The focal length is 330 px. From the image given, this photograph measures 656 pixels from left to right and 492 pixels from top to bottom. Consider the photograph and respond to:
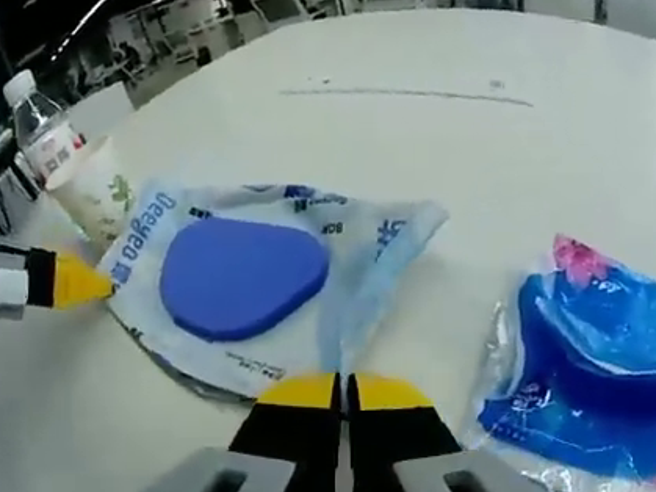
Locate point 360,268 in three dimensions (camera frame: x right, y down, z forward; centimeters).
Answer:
(1.5, 1.0, 15.0)

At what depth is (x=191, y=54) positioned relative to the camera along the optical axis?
3917mm

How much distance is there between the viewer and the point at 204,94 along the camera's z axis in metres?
0.493

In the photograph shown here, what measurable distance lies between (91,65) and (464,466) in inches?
255.37

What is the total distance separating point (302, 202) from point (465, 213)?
9.3 cm

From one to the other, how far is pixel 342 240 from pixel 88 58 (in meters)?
6.412

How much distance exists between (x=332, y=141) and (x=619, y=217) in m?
0.218

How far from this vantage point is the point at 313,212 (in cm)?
18.1

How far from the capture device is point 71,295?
156 mm

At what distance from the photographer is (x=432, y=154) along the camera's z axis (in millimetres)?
215

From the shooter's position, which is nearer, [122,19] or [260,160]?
[260,160]

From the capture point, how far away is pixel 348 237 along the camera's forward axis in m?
0.162

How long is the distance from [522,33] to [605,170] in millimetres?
421

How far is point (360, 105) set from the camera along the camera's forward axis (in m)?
0.297

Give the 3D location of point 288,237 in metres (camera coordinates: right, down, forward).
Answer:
(-0.021, -0.005, 0.176)

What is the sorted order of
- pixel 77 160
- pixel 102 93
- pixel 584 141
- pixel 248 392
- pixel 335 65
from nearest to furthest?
pixel 248 392 → pixel 584 141 → pixel 77 160 → pixel 335 65 → pixel 102 93

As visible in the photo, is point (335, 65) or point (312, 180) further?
point (335, 65)

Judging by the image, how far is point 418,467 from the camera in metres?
0.058

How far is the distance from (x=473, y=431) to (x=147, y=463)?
14.2 centimetres

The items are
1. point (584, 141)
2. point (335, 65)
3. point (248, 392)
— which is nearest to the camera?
point (248, 392)

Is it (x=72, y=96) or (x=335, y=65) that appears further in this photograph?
(x=72, y=96)

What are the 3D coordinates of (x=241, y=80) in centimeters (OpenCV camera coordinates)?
(-14.6, -27.2, 48.4)

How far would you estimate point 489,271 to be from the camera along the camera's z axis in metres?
0.142
